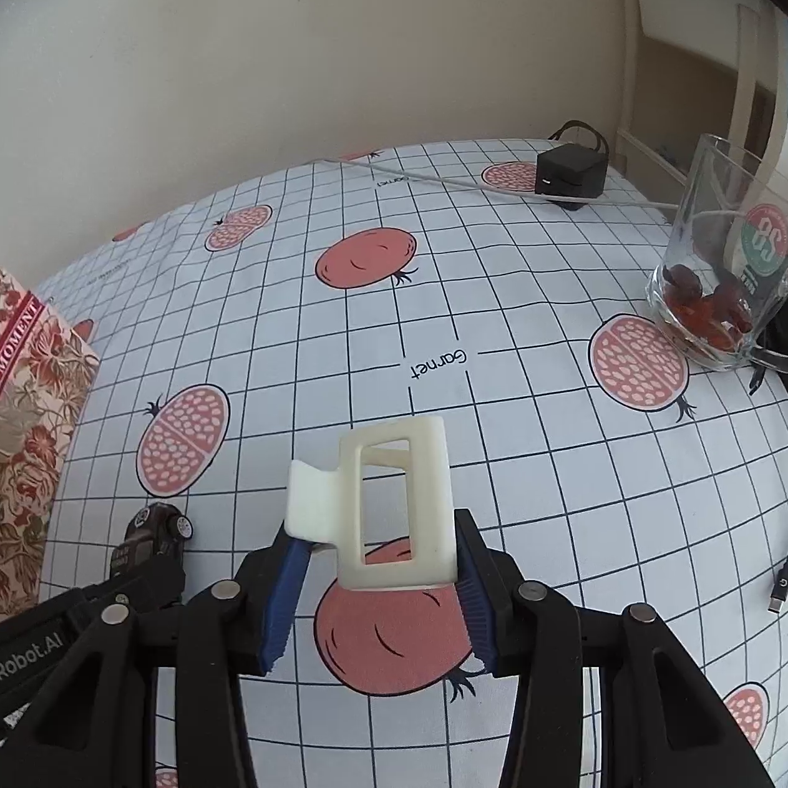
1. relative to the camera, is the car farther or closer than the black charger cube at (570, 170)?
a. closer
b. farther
a. closer
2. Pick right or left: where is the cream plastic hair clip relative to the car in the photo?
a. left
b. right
b. right
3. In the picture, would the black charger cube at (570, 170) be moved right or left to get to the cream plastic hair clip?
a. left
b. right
a. left
